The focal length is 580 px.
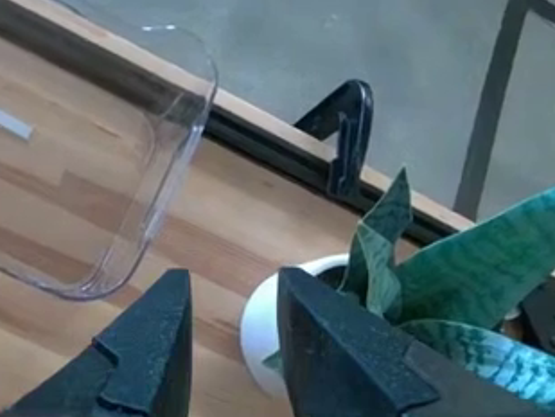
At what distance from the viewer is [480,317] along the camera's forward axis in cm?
32.1

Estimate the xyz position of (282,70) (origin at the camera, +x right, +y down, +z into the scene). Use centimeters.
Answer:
(0.8, -35.5, 151.2)

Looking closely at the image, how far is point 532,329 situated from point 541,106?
1.513 m

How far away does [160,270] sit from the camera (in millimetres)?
402

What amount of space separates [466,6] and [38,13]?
1.668 m

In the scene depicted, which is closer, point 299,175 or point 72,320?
point 72,320

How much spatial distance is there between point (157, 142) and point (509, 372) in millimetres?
267

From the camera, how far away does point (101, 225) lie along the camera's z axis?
39.2 cm

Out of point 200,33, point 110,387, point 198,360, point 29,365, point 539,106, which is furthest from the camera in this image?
point 539,106

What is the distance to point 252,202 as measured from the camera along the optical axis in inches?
17.41

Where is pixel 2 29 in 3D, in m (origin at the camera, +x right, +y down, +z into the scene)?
(-0.199, -0.130, 0.392)

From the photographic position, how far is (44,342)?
0.360 meters

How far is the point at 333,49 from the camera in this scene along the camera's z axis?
1.590 metres

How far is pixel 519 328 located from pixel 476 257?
22.3cm

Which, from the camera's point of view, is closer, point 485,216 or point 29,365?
point 29,365

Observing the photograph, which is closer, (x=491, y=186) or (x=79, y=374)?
(x=79, y=374)

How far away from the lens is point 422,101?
1667 mm

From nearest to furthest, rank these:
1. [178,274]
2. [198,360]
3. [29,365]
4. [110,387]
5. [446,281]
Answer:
[110,387] < [178,274] < [446,281] < [29,365] < [198,360]

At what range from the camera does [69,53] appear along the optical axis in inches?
15.90

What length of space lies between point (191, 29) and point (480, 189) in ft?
2.904

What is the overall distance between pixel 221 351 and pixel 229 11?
124.7 centimetres

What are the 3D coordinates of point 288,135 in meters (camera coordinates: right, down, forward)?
(0.006, -0.056, 0.454)

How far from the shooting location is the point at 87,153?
39.9 centimetres
